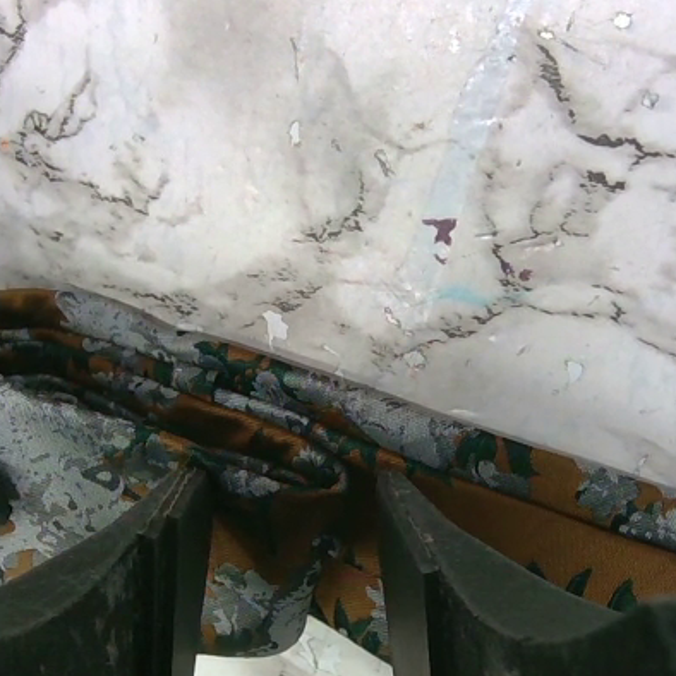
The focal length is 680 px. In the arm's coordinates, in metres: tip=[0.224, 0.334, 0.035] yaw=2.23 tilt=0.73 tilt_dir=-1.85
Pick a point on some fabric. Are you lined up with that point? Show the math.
Fabric: at (294, 441)
Where the gripper would land if lowered straight down: (289, 487)
Error right in the image ≈ -0.002 m
Error up in the image ≈ 0.007 m
Image right, in the arm's axes = (cos(yaw), sin(yaw)) = (cos(2.23), sin(2.23)) = (-0.612, 0.790)
Image up, in the arm's axes = (-sin(yaw), cos(yaw)) = (-0.790, -0.612)
Move = error right · image right + error up · image up = -0.002 · (-0.612, 0.790) + 0.007 · (-0.790, -0.612) = (-0.004, -0.006) m
Target = tip + move = (0.224, 0.334) + (-0.004, -0.006) = (0.220, 0.328) m
Distance to move = √((-0.004)² + (-0.006)²) = 0.007 m
Lined up (within 0.02 m)? 0.007 < 0.02, so yes
